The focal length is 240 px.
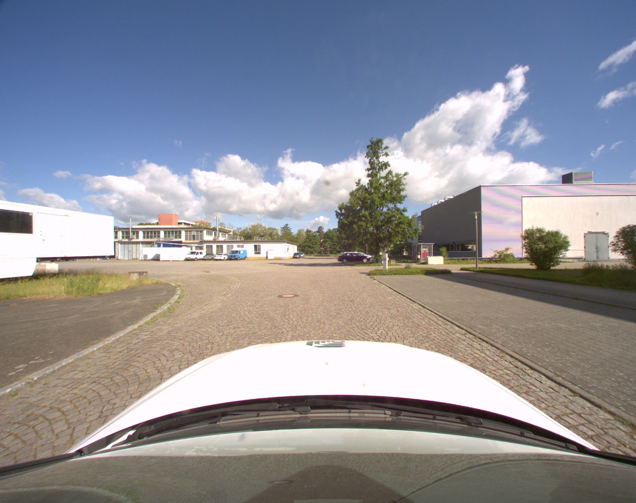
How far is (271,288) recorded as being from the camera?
10.7 meters

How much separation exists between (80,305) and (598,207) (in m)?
43.1

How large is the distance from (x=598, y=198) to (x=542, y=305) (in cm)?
3286

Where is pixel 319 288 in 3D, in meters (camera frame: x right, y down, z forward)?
(-0.14, 1.64, 10.17)

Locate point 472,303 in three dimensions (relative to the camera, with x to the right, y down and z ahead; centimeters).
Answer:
(423, 149, 672)

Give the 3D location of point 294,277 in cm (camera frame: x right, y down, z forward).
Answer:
(-178, 171, 1492)

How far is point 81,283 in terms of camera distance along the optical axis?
875cm

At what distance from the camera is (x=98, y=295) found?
867cm

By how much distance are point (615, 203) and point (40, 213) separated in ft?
160

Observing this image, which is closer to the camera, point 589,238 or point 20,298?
point 20,298

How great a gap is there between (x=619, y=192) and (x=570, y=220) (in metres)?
6.21

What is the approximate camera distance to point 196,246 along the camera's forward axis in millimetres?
52694

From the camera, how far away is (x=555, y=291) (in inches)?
318

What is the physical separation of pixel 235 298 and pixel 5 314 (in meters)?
5.44

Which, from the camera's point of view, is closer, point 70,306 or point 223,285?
point 70,306

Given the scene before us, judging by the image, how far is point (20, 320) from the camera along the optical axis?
5447 millimetres

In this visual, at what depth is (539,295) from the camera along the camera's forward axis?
7.57 m

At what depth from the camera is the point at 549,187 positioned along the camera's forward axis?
2657 cm

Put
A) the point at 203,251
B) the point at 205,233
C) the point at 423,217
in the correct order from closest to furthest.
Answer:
the point at 423,217 < the point at 203,251 < the point at 205,233

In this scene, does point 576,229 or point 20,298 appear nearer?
point 20,298

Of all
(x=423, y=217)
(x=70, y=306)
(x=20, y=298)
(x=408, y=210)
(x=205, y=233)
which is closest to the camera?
(x=70, y=306)

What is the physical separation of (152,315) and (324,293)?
5375mm

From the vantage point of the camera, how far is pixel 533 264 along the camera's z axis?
50.8 feet
